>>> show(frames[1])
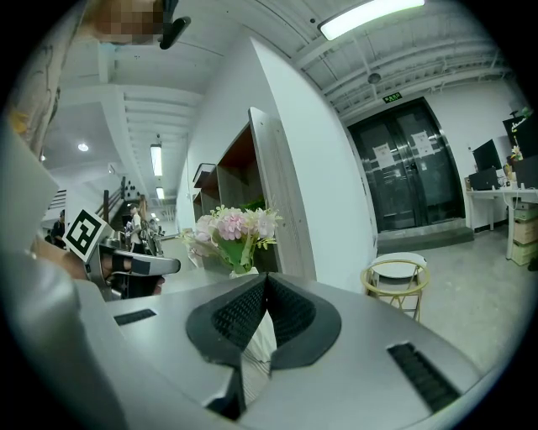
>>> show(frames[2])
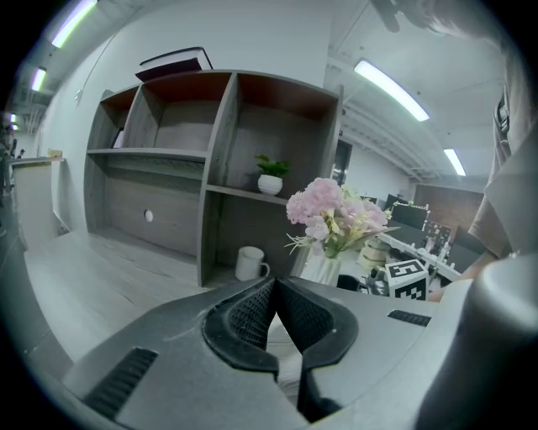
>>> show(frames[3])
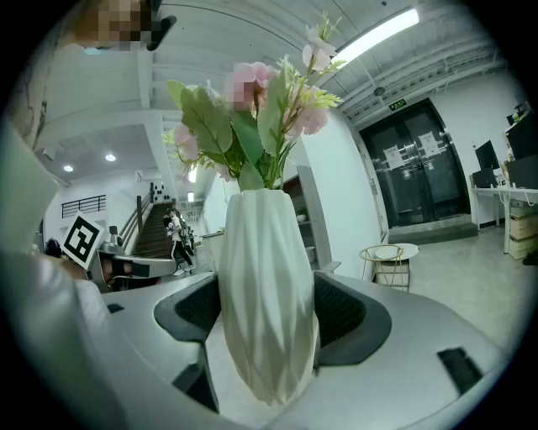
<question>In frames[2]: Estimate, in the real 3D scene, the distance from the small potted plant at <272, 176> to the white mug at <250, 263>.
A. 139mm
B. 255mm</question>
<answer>B</answer>
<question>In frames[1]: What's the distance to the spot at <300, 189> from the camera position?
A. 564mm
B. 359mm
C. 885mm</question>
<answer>B</answer>
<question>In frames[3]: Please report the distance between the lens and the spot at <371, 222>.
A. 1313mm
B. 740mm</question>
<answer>A</answer>
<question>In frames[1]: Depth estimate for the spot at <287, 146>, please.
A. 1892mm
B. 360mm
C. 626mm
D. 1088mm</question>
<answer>B</answer>
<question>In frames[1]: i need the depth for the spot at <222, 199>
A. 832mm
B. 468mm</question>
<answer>B</answer>
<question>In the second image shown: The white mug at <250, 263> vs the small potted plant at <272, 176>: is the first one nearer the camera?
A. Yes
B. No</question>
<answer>B</answer>
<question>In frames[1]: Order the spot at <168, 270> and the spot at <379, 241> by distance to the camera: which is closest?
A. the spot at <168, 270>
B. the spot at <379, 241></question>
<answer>A</answer>
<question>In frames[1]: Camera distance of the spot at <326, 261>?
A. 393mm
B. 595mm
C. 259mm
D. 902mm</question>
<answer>A</answer>
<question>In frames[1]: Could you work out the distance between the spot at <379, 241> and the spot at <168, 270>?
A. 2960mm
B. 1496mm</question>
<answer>A</answer>
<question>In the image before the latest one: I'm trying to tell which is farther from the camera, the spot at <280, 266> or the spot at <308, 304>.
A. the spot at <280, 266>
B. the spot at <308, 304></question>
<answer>A</answer>
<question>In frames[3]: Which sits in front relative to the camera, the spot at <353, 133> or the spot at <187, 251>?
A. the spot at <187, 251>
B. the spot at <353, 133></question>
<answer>B</answer>
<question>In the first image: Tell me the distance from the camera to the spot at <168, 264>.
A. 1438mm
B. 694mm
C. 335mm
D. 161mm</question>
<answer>D</answer>
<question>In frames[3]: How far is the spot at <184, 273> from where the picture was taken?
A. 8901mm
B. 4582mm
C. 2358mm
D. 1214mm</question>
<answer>C</answer>
